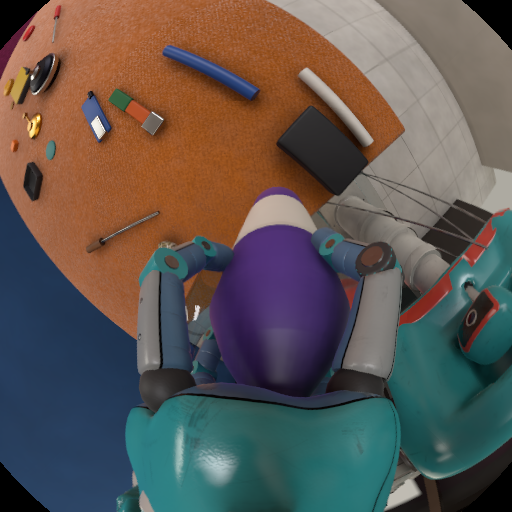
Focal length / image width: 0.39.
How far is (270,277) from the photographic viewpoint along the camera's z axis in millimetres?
75

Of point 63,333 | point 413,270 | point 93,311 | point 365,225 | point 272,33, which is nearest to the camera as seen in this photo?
point 272,33

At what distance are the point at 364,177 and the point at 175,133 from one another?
93.4cm

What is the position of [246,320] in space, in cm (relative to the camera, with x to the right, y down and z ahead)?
(-0.3, 2.3, 6.9)

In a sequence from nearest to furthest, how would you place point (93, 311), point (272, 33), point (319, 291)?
1. point (319, 291)
2. point (272, 33)
3. point (93, 311)

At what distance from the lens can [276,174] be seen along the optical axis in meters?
0.340

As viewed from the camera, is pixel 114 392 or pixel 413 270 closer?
pixel 413 270

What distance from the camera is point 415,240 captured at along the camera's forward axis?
39.9cm

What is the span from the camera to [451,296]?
0.209 meters

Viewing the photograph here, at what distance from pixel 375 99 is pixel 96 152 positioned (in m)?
0.614

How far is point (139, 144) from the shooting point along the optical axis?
31.1 centimetres

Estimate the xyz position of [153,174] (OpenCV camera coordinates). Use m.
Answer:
(-0.208, -0.165, 0.341)

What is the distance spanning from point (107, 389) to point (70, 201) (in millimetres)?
1204

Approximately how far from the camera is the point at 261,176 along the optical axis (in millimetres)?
342

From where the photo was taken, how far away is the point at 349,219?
70.4 centimetres

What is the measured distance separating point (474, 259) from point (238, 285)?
1.308 ft

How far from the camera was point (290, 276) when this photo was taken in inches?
2.92

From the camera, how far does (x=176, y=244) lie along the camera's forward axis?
409mm

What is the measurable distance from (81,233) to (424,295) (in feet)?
2.654

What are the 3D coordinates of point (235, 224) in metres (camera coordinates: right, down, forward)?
(-0.040, -0.062, 0.386)

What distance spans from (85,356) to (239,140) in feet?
4.932

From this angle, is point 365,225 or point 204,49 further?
point 365,225

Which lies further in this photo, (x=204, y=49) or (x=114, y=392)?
(x=114, y=392)
